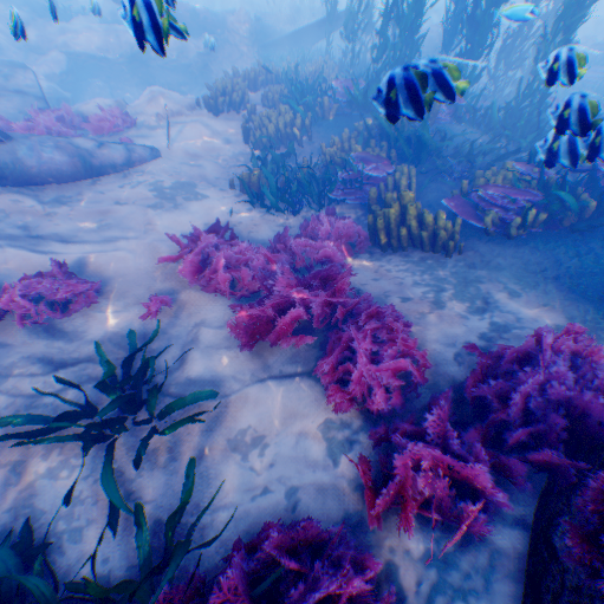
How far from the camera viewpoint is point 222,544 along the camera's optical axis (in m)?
3.09

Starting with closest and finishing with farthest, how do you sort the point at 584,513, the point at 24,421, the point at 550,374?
1. the point at 584,513
2. the point at 550,374
3. the point at 24,421

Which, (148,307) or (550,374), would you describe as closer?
(550,374)

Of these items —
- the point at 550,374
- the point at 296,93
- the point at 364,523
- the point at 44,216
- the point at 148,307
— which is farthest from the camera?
the point at 296,93

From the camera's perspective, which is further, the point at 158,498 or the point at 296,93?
the point at 296,93

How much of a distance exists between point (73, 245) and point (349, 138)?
22.0 ft

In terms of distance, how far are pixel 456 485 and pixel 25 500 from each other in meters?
3.75

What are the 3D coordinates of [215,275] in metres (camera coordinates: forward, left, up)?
(5.45, 1.24, 0.37)

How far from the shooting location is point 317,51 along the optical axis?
21.9 m

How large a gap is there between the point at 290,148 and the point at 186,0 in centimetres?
2986

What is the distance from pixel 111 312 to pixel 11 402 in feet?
5.28

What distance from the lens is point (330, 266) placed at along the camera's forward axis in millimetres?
4941

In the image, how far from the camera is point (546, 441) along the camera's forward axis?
9.90 ft

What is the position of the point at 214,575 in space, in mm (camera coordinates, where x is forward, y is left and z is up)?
(2931, 687, -2148)

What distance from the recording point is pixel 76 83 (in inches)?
750

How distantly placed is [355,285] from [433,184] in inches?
163

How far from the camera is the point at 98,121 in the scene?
403 inches

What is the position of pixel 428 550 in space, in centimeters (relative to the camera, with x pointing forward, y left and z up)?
(286, -97, -190)

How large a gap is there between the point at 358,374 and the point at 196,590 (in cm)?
212

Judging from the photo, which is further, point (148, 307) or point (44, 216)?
point (44, 216)

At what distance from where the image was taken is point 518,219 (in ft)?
19.9

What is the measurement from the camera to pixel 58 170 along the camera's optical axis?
7.91 m

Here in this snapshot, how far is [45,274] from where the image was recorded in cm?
555
